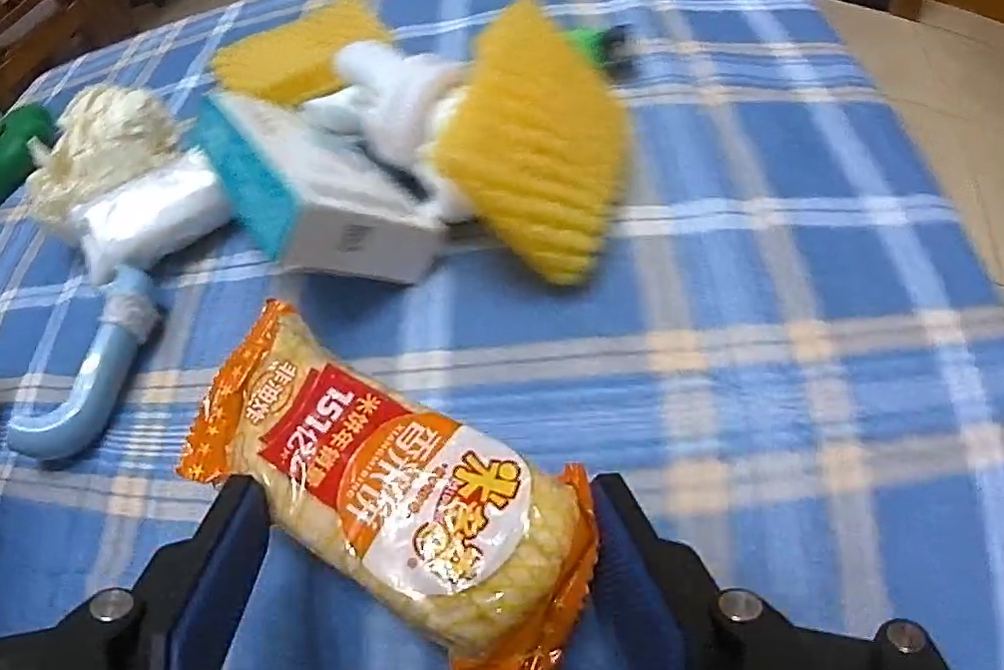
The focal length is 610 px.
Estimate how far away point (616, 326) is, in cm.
15.6
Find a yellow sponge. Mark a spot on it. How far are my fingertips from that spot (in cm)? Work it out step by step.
Where the fingertips would meet: at (427, 498), depth ≈ 12.9 cm
Yellow sponge: at (533, 142), depth ≈ 15.1 cm
Forward = object depth - fingertip depth = 15.1 - 12.9 = 2.2 cm
Right of the fingertips ≈ 2.7 cm
Down from the fingertips ≈ -8.5 cm
Straight-line distance = √(forward² + right² + down²) = √(2.2² + 2.7² + (-8.5)²) = 9.2 cm
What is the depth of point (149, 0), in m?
2.114
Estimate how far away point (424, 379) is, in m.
0.160
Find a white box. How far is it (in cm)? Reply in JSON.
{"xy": [311, 201], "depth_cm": 14.2}
